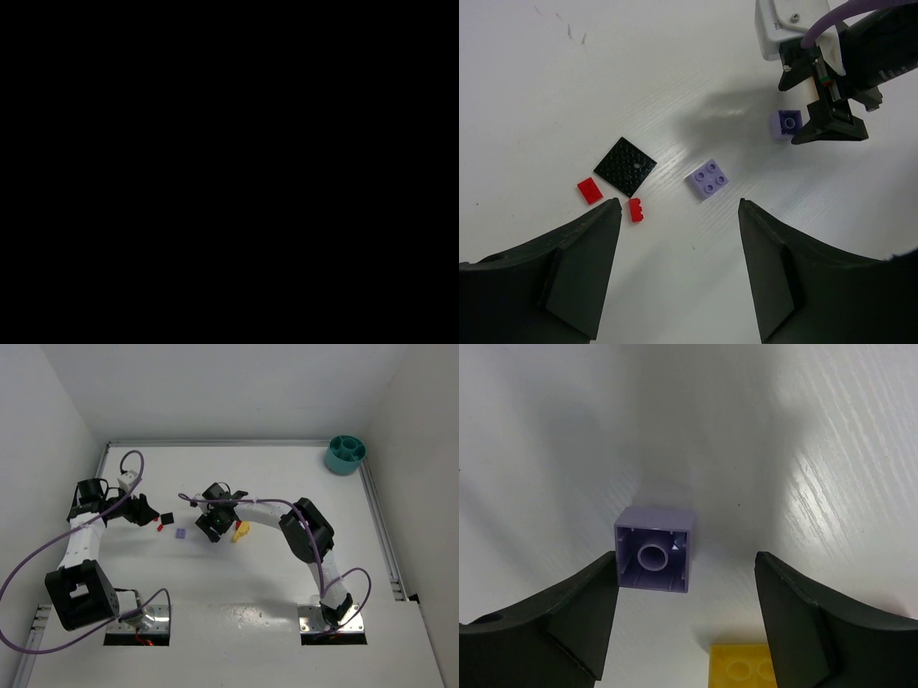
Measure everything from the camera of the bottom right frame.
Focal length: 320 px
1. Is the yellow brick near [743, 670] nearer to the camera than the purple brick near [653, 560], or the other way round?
the purple brick
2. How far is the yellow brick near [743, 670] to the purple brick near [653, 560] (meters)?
0.077 meters
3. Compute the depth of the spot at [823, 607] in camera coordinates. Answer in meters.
0.081 meters
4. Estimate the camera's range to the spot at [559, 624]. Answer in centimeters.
7.9 centimeters
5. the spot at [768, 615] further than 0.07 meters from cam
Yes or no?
yes
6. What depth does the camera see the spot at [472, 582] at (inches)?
7.0 inches
